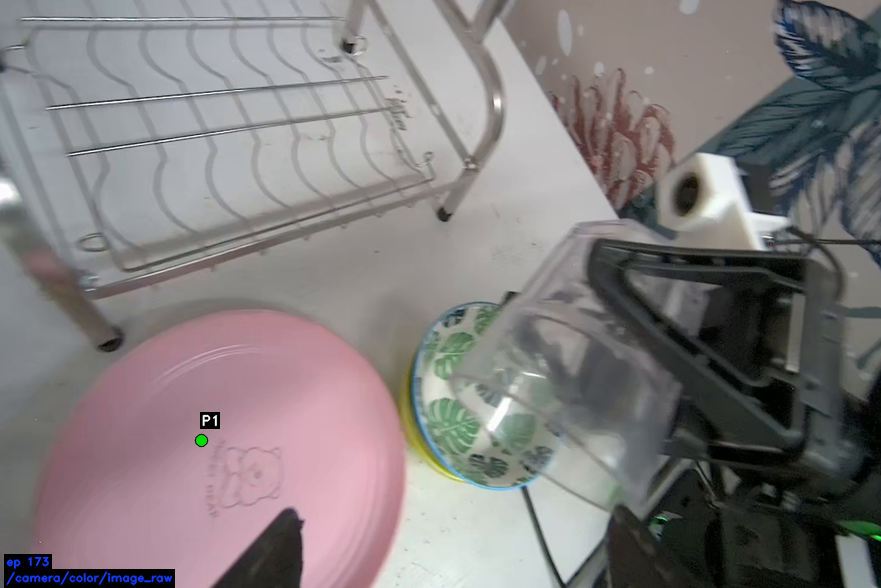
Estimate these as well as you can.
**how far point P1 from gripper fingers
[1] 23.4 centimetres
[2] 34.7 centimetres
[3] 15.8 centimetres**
[1] 23.4 centimetres

